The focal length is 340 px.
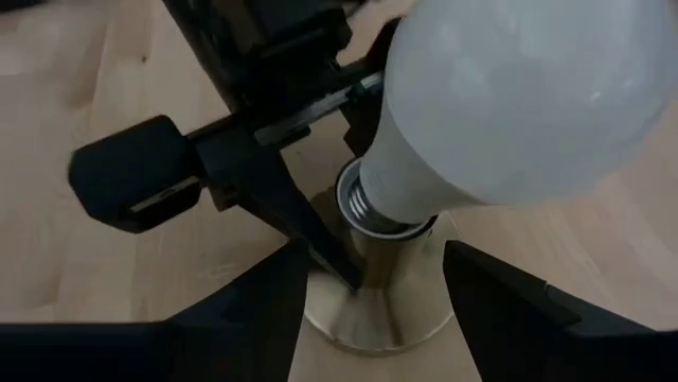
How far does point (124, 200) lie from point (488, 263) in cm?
11.5

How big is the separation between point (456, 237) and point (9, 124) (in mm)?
341

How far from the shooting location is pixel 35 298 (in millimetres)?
196

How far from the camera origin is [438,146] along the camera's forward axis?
77mm

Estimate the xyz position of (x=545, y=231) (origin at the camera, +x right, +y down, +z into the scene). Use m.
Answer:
(0.120, 0.023, 0.202)

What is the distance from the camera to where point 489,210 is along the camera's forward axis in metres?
0.211

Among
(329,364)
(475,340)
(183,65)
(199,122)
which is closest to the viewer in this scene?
(475,340)

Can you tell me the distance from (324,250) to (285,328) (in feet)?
0.220

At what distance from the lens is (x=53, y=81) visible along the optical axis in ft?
0.942

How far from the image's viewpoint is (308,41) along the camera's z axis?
131 millimetres

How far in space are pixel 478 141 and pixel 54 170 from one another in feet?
0.944

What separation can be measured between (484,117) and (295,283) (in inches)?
2.39

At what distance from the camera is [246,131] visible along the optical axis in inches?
5.39

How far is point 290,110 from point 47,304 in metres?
0.181

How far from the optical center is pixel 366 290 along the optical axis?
0.580 ft

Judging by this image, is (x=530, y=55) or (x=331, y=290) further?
(x=331, y=290)

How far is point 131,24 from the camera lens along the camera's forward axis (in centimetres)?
32.1

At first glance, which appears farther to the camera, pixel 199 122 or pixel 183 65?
pixel 183 65

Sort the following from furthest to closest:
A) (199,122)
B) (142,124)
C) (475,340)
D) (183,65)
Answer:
1. (183,65)
2. (199,122)
3. (142,124)
4. (475,340)

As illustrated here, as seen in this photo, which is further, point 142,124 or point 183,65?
point 183,65

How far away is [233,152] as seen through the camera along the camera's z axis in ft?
0.430

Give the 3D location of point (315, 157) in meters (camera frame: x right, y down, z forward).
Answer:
(-0.018, -0.024, 0.237)

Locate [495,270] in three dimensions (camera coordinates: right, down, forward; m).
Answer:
(0.037, 0.019, 0.083)
